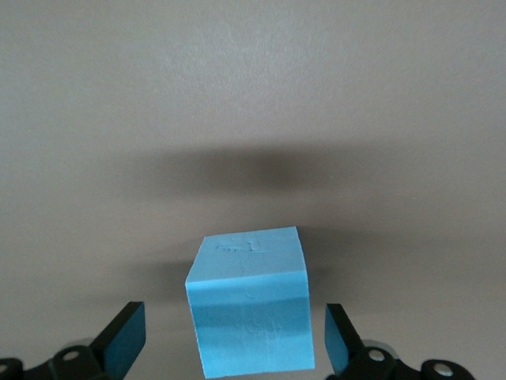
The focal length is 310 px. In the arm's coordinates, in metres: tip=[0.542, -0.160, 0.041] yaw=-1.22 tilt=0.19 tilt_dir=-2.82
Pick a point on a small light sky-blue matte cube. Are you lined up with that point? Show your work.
Small light sky-blue matte cube: at (251, 301)
Going straight down, the gripper lands at: (236, 309)
Gap right in the image ≈ 0.009 m
Gap up in the image ≈ 0.019 m
Image right, in the arm's axes = (cos(yaw), sin(yaw)) = (cos(-1.22), sin(-1.22)) = (0.344, -0.939)
Image up, in the arm's axes = (-sin(yaw), cos(yaw)) = (0.939, 0.344)
Move = gap right · image right + gap up · image up = 0.009 · (0.344, -0.939) + 0.019 · (0.939, 0.344) = (0.021, -0.002) m
New position = tip + move = (0.542, -0.160) + (0.021, -0.002) = (0.563, -0.162) m
Distance to move = √(0.021² + (-0.002)²) = 0.021 m
Lined up (within 0.02 m)? 0.021 ≥ 0.02, so no
